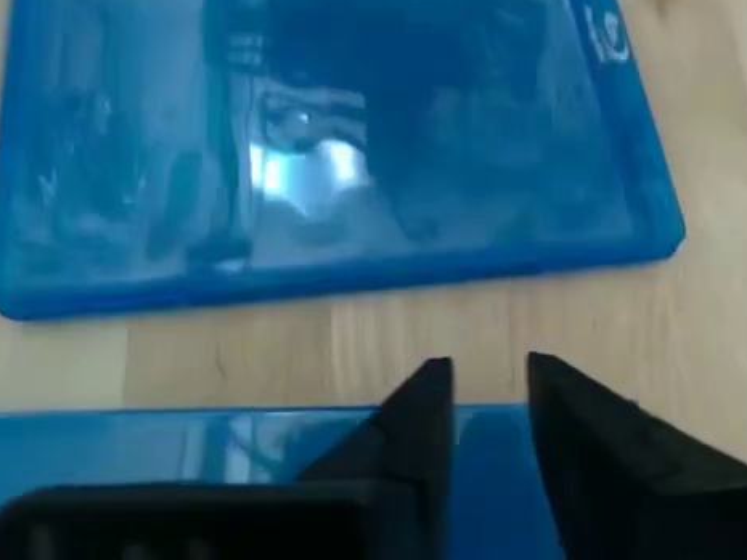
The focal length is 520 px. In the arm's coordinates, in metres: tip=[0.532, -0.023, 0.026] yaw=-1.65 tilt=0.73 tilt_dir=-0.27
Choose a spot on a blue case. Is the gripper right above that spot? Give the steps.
Blue case: at (281, 140)
Where the gripper would land: (466, 382)
Error right in the image ≈ -0.049 m
Error up in the image ≈ 0.055 m
Image right, in the arm's axes = (cos(yaw), sin(yaw)) = (cos(-1.65), sin(-1.65)) = (-0.079, -0.997)
Image up, in the arm's axes = (-sin(yaw), cos(yaw)) = (0.997, -0.079)
Move = error right * image right + error up * image up = -0.049 * (-0.079, -0.997) + 0.055 * (0.997, -0.079) = (0.059, 0.045) m
Target = tip + move = (0.532, -0.023) + (0.059, 0.045) = (0.591, 0.022) m
Length of the move = sqrt(0.059^2 + 0.045^2) = 0.074 m
Lined up (within 0.02 m)? 0.074 >= 0.02, so no
